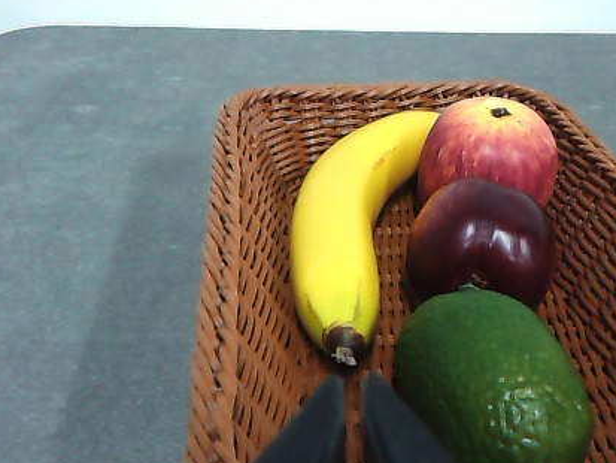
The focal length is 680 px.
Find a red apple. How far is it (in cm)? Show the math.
Position in the image: (489, 138)
Opposite edges: (423, 150), (557, 152)
Size in pixels = √((557 - 423)² + (152 - 150)²) = 134 px
Physical size ≈ 6.5 cm
Distance from the camera = focal length · physical size / size in pixels = 680 · 6.5 / 134 = 33.0 cm
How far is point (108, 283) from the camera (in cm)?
33.1
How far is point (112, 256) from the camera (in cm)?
35.1
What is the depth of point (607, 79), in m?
0.600
